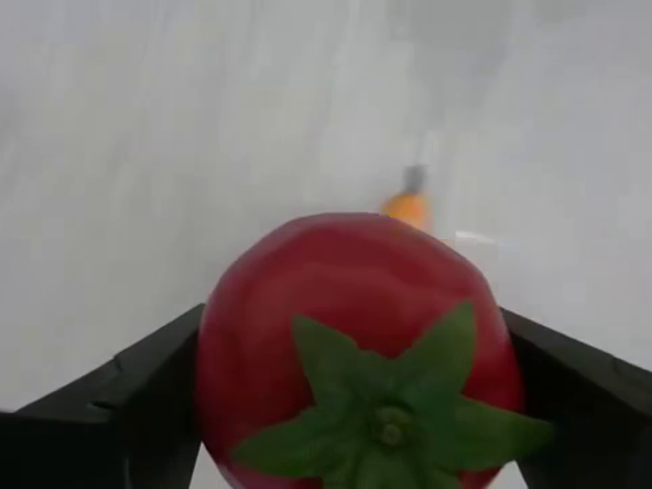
Of pixel (455, 421) and pixel (450, 55), nearest the camera position is pixel (455, 421).
The depth of pixel (473, 78) is 18.8 cm.
Relative to the camera, pixel (558, 291) sits at a depth of 19.0 cm.
The straight-line distance between pixel (31, 253) and pixel (473, 78) is 20.0 cm.
Pixel (321, 124) has a depth from the camera of 18.4 cm.
From the lens, pixel (568, 131) is about 19.0 cm away.
